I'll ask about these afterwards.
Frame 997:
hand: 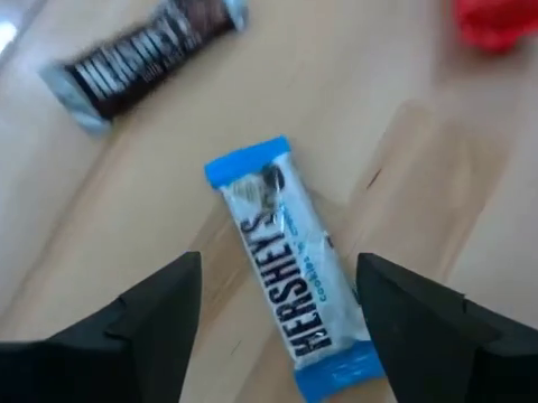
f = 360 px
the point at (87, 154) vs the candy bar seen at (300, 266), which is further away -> The point at (87, 154).
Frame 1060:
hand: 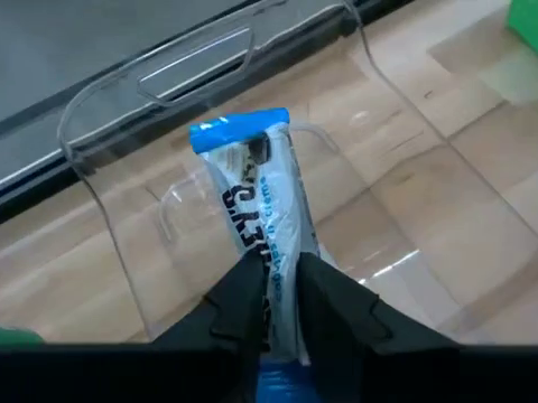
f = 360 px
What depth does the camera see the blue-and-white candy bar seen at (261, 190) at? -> 0.106m.
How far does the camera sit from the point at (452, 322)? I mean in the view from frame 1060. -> 0.223m.
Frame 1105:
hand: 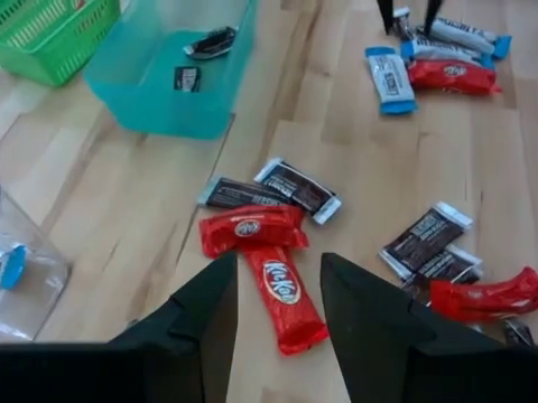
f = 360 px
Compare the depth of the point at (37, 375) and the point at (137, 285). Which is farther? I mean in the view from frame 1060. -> The point at (137, 285).
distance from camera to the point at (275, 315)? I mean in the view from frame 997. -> 0.125m.
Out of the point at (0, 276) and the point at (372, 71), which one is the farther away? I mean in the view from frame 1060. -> The point at (372, 71).
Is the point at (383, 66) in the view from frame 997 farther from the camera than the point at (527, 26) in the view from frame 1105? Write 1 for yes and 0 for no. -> 0
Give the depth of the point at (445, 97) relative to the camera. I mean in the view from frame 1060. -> 0.291m.
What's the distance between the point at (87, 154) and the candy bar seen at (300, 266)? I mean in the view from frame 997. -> 0.100m.
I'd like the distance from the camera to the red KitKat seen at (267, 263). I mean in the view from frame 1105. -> 0.266m.
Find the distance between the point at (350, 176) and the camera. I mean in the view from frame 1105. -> 0.323m.
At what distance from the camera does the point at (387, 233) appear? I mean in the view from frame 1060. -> 0.248m.
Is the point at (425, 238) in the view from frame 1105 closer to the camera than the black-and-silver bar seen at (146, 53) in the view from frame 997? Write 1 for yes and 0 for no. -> 0
